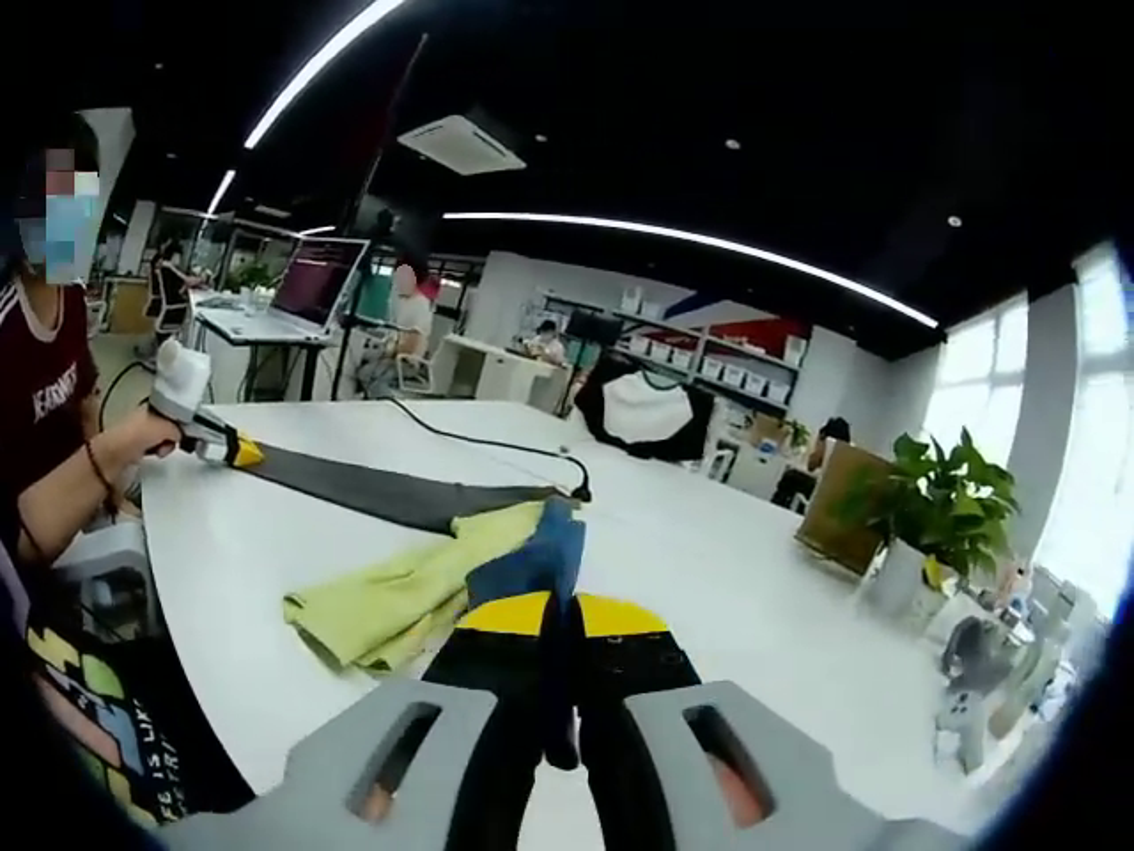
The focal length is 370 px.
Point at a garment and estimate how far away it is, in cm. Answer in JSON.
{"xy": [640, 408], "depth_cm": 124.3}
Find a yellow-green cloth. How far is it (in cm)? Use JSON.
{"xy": [367, 619], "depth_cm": 21.3}
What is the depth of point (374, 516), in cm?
37.6
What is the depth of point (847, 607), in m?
0.43
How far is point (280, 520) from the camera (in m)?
0.29
